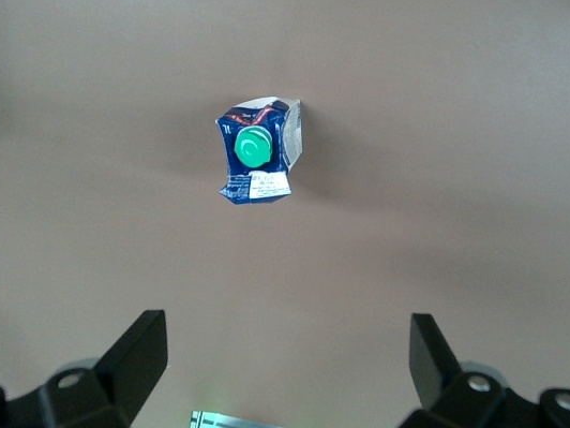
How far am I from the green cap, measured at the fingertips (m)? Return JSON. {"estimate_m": 0.206}
